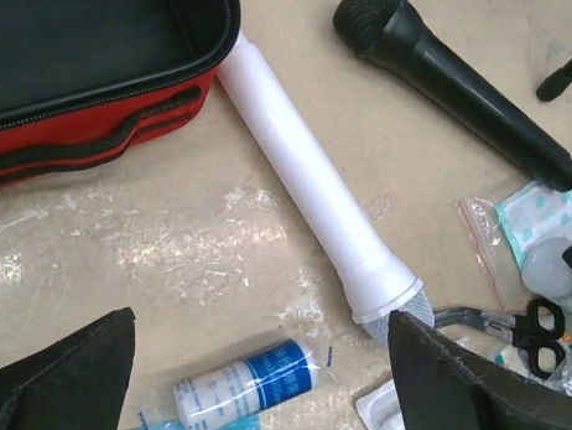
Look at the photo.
The small blue-and-white roll @ column 253, row 383 or the black microphone @ column 453, row 76, farther from camera? Answer: The black microphone.
Point column 124, row 117 or the white tube @ column 311, row 182, farther from camera? Answer: The white tube @ column 311, row 182.
Point column 396, row 362 or point column 443, row 19, farther from camera? Answer: Point column 443, row 19.
Point column 494, row 78 or point column 302, row 379, farther from camera? Answer: Point column 494, row 78.
Point column 83, row 4 or point column 485, row 399, farther from camera? Answer: Point column 83, row 4.
how far apart point column 302, row 379 and the black microphone @ column 453, row 76
(in cm) Answer: Approx. 23.3 centimeters.
